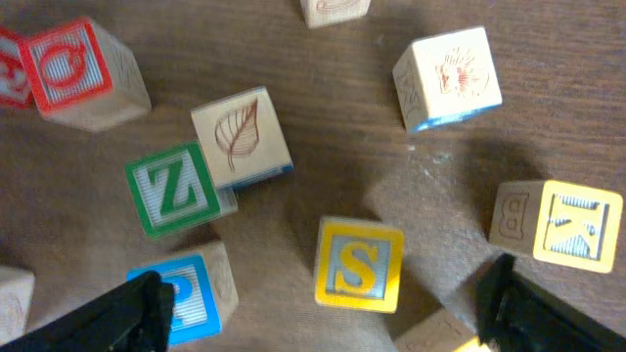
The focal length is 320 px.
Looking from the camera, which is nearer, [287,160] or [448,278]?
[287,160]

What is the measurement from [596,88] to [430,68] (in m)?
0.101

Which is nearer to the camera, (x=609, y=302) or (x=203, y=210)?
(x=203, y=210)

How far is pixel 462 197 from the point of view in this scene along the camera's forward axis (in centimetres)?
15.3

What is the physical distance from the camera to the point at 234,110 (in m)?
0.122

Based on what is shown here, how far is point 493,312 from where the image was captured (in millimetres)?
87

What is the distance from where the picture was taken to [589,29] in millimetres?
159

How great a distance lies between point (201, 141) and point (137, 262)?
74 mm

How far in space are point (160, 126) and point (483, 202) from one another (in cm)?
16.1

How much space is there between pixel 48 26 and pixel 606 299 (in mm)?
303

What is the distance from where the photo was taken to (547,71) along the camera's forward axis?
0.158 m

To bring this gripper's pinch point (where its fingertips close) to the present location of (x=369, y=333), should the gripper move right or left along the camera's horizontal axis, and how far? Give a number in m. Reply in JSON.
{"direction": "right", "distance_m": 0.028}

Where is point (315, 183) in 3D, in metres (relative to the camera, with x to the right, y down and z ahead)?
(0.002, 0.004, 0.153)

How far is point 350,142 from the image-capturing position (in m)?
0.154

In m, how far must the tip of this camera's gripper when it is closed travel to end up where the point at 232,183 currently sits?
0.050

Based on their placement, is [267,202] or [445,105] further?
[267,202]

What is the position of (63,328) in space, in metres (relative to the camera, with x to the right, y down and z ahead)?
(-0.046, 0.029, 0.058)

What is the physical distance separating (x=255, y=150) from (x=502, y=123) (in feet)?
0.399

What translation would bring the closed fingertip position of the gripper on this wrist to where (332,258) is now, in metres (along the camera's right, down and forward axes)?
(0.008, -0.004, 0.023)

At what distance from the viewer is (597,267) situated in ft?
0.389

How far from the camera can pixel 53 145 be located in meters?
0.153

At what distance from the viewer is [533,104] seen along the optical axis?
156 millimetres

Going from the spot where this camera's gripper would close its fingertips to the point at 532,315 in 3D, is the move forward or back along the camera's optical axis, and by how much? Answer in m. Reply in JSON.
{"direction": "back", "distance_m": 0.022}

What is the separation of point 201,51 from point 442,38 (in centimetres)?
11.1

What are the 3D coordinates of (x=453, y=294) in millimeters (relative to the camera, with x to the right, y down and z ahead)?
(68, 57, 150)
